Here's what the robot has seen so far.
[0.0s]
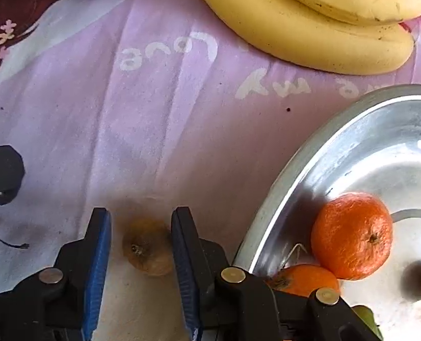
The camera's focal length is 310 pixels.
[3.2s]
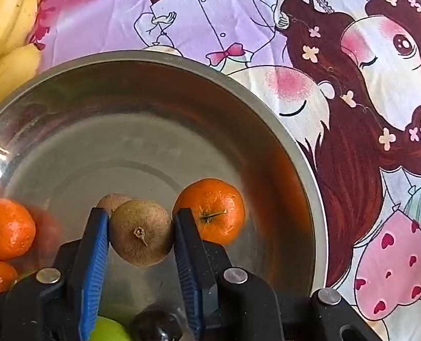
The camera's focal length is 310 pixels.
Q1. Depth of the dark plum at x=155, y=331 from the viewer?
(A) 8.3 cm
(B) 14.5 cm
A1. B

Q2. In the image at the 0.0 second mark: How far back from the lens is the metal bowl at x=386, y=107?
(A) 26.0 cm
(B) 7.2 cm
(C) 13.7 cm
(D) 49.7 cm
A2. C

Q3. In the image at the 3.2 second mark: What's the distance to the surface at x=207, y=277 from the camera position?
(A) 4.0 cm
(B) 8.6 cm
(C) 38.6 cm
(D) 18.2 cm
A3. B

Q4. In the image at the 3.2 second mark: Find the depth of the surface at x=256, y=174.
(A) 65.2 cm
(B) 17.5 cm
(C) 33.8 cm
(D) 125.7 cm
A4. B

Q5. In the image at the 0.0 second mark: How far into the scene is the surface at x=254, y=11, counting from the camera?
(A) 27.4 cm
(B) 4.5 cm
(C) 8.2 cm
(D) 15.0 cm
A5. D

